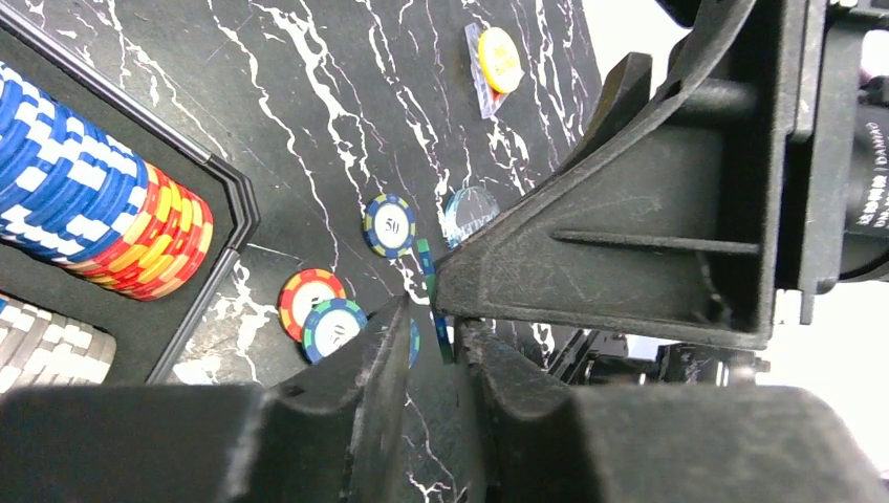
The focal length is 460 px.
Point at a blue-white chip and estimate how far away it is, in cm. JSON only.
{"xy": [334, 324], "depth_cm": 24.4}
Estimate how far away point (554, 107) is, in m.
0.451
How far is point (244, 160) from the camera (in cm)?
21.9
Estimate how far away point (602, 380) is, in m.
0.438
